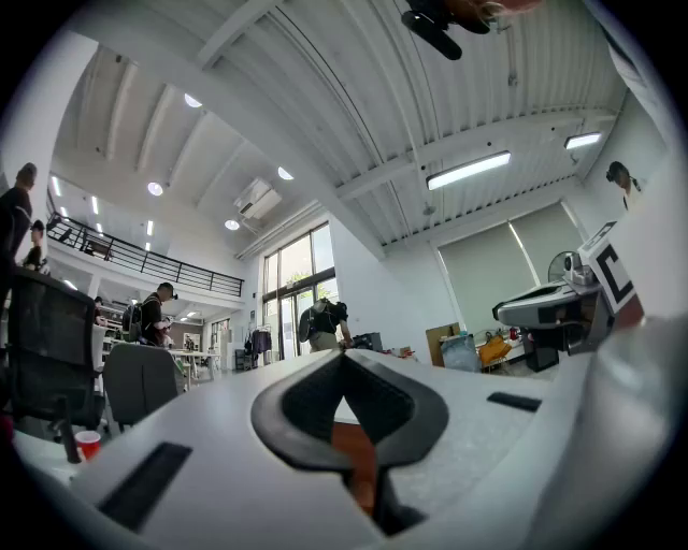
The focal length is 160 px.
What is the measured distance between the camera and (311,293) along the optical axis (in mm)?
5054

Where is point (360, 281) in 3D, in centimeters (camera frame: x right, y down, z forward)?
(39.9, 21.9, 388.6)

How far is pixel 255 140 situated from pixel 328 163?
88.1cm

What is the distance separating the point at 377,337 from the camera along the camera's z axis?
2875 millimetres

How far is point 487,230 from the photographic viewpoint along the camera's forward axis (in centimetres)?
280.8

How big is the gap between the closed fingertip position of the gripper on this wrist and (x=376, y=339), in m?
2.99

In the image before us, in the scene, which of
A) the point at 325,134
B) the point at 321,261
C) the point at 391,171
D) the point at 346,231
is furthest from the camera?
the point at 321,261

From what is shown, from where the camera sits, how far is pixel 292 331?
5.00m

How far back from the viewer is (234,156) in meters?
3.71

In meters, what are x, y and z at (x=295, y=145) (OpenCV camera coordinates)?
(-0.493, -1.285, 1.349)

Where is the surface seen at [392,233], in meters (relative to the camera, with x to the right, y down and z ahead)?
(1.044, -0.844, 3.341)

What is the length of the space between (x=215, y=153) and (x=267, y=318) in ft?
19.53

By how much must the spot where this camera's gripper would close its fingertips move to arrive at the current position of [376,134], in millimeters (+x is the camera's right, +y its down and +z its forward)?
(347, -1560, 1322)

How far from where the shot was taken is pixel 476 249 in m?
2.86

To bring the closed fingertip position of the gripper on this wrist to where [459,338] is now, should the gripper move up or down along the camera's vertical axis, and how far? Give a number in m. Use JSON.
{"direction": "down", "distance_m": 0.984}

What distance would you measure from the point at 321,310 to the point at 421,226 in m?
2.69

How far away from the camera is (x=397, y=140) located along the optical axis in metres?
1.51

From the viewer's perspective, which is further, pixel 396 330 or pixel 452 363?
pixel 396 330

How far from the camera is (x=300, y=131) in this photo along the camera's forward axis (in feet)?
4.30

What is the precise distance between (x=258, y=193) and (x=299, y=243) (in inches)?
90.14

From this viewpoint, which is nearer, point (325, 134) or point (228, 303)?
point (325, 134)

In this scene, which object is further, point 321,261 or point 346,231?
point 321,261

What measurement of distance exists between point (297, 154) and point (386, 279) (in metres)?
2.96

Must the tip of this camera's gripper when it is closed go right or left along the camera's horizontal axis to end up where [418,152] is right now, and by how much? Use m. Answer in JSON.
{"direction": "right", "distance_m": 0.884}

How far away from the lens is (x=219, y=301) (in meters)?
5.45

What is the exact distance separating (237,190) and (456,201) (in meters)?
6.62

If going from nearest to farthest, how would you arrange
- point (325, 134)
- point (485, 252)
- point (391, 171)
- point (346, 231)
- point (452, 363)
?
point (325, 134) < point (391, 171) < point (452, 363) < point (485, 252) < point (346, 231)
